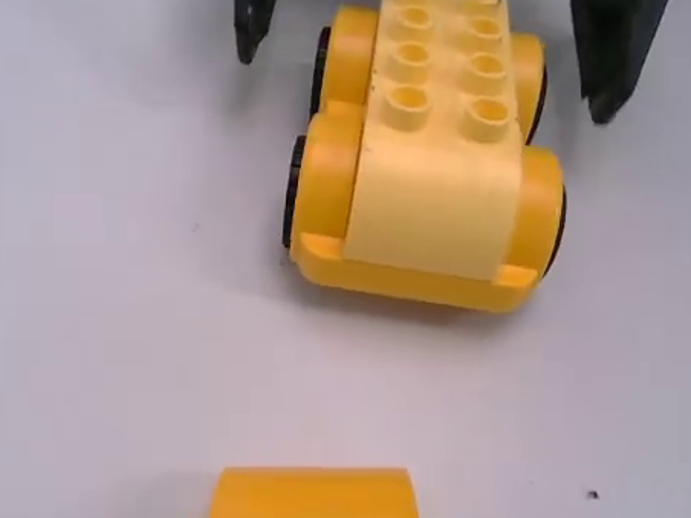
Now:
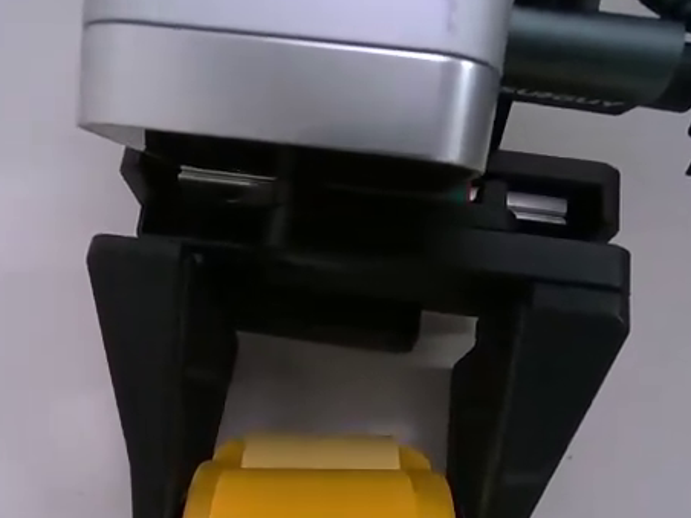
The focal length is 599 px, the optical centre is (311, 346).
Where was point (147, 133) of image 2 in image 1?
moved
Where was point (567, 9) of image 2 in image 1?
moved
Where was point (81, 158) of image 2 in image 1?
out of view
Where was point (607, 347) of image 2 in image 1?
moved
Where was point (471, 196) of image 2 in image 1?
out of view
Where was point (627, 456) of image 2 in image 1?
[672, 112]
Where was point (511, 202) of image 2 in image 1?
out of view
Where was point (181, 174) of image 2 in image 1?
out of view
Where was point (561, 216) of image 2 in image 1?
out of view
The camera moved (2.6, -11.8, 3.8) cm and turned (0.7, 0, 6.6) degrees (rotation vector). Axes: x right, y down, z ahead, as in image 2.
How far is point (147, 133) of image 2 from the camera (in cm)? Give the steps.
In image 1: it moved, so can't triangulate
Depth ≈ 6.4 cm
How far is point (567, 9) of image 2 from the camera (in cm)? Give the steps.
In image 1: it moved, so can't triangulate
Depth ≈ 6.8 cm
